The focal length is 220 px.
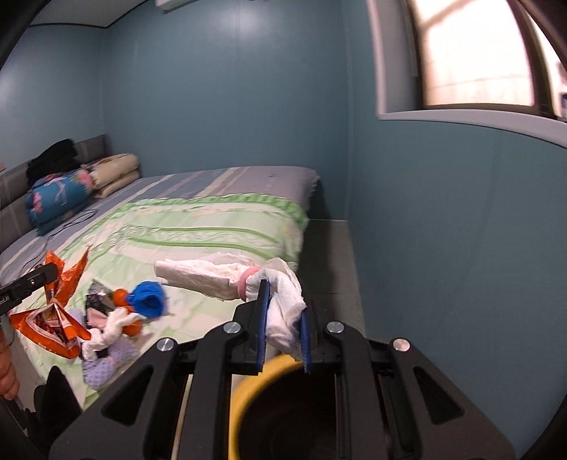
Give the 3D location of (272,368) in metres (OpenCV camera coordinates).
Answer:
(-0.015, 0.186, 0.249)

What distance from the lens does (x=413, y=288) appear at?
1.393ft

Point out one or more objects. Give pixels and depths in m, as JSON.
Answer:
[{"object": "matt green cloth quilt", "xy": [212, 226], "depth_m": 0.667}]

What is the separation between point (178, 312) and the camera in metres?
0.359

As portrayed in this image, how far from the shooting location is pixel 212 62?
1339 millimetres

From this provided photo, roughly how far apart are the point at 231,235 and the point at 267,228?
0.363 ft

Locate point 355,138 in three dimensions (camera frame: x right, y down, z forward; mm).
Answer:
(481, -605, 1305)

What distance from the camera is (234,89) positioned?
1.442 m

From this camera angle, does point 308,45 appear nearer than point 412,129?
No

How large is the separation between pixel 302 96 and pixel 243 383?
1.685 m

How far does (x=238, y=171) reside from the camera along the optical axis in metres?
1.586

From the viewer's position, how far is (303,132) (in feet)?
5.040

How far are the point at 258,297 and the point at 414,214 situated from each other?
1.593 feet

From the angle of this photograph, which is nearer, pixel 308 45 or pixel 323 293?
pixel 323 293

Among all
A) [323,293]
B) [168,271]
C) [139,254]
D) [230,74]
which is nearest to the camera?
[168,271]

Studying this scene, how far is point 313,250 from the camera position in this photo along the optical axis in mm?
1455

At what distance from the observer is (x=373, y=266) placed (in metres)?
0.818

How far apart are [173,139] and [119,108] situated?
928mm
